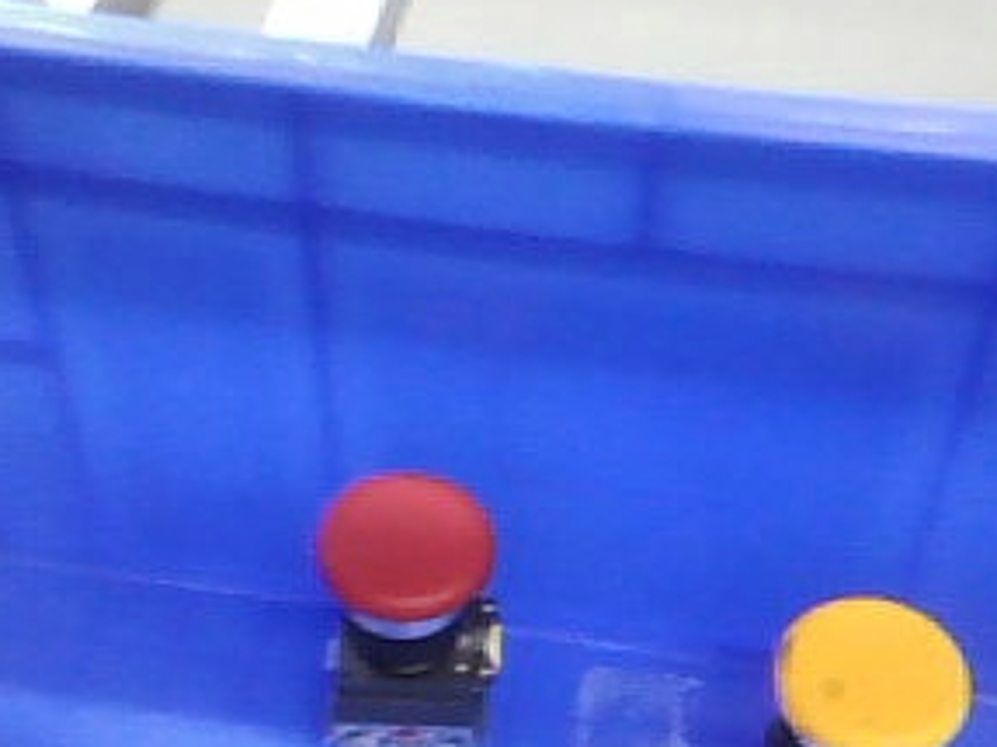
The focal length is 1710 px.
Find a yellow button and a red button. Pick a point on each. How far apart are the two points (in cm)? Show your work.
Yellow button: pixel (873, 679), depth ~ 34.2 cm
Red button: pixel (408, 547), depth ~ 36.3 cm
Gap in the image plane ~ 9.8 cm
Depth gap = 36.3 - 34.2 = 2.1 cm
Distance = sqrt(gap in the image plane**2 + depth gap**2) = sqrt(9.8**2 + 2.1**2) = 10.0 cm
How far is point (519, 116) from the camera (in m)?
0.325
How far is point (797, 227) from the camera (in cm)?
33.3
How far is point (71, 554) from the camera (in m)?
0.450
